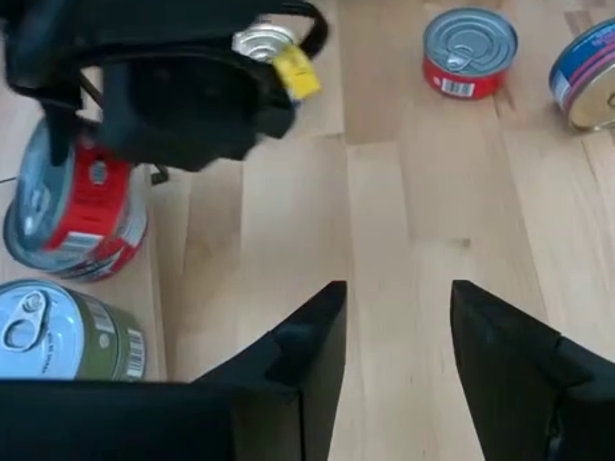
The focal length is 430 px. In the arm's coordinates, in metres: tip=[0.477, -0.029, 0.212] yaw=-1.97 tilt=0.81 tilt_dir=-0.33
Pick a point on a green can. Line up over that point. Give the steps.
Green can: at (35, 332)
Going straight down, the gripper lands at: (399, 386)
Offset right in the picture ≈ -0.194 m
Offset up in the picture ≈ 0.017 m
Picture right, in the arm's axes = (cos(yaw), sin(yaw)) = (cos(-1.97), sin(-1.97)) = (-0.389, -0.921)
Picture up, in the arm's axes = (-sin(yaw), cos(yaw)) = (0.921, -0.389)
Move = offset right × picture right + offset up × picture up = -0.194 × (-0.389, -0.921) + 0.017 × (0.921, -0.389) = (0.091, 0.172) m
New position = tip + move = (0.477, -0.029) + (0.091, 0.172) = (0.568, 0.143) m
Distance to move = √(0.091² + 0.172²) = 0.195 m
Already lined up (within 0.02 m)? 0.195 ≥ 0.02, so no
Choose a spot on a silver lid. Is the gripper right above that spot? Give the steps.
Silver lid: at (470, 35)
Going straight down, the gripper lands at: (399, 386)
Offset right in the picture ≈ 0.076 m
Offset up in the picture ≈ 0.298 m
Picture right, in the arm's axes = (cos(yaw), sin(yaw)) = (cos(-1.97), sin(-1.97)) = (-0.389, -0.921)
Picture up, in the arm's axes = (-sin(yaw), cos(yaw)) = (0.921, -0.389)
Move = offset right × picture right + offset up × picture up = 0.076 × (-0.389, -0.921) + 0.298 × (0.921, -0.389) = (0.245, -0.186) m
New position = tip + move = (0.477, -0.029) + (0.245, -0.186) = (0.722, -0.215) m
Distance to move = √(0.245² + (-0.186)²) = 0.308 m
Lined up (within 0.02 m)? 0.308 ≥ 0.02, so no
